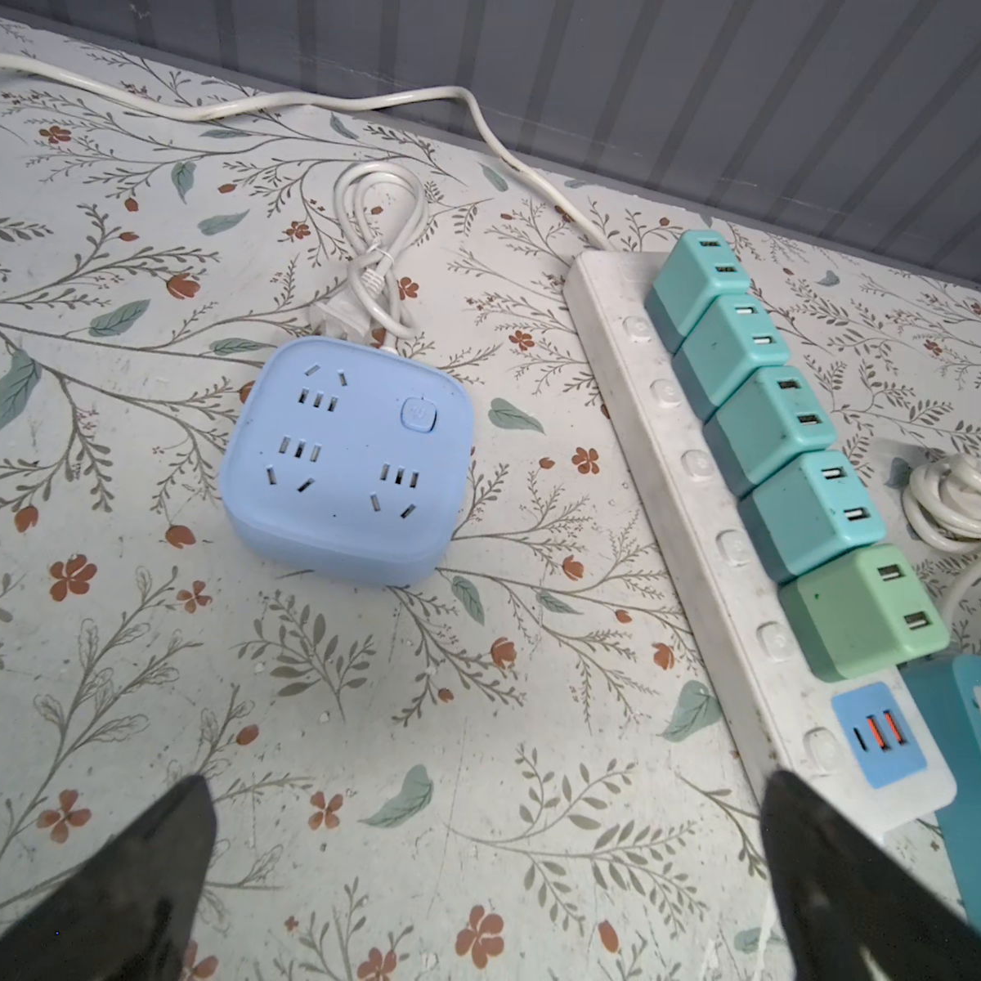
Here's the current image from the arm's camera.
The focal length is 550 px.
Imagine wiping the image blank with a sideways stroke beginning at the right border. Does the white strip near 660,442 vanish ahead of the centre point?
yes

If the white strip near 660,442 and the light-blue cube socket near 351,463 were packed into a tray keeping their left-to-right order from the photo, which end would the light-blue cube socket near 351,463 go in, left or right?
left

